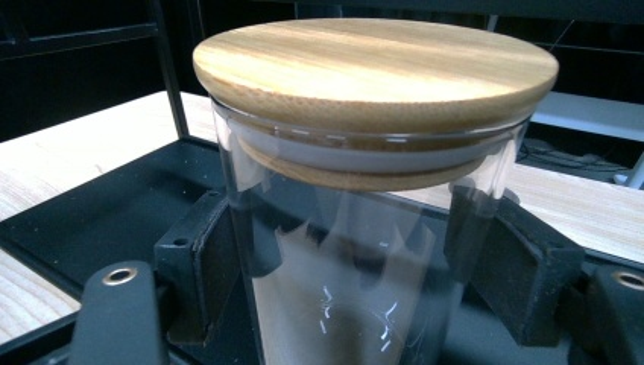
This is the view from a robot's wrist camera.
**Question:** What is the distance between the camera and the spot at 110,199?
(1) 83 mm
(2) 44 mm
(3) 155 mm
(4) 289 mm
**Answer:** 4

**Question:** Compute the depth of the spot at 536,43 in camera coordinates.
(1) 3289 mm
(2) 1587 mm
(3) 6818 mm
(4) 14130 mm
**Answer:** 2

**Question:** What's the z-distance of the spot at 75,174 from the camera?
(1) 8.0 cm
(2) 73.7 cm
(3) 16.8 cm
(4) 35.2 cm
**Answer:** 4

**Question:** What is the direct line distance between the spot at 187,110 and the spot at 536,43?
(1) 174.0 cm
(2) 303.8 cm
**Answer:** 1

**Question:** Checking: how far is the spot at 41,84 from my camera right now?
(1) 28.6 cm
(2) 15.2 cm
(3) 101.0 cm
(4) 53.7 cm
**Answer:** 3

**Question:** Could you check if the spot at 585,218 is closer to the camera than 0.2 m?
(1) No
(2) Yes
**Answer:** 1

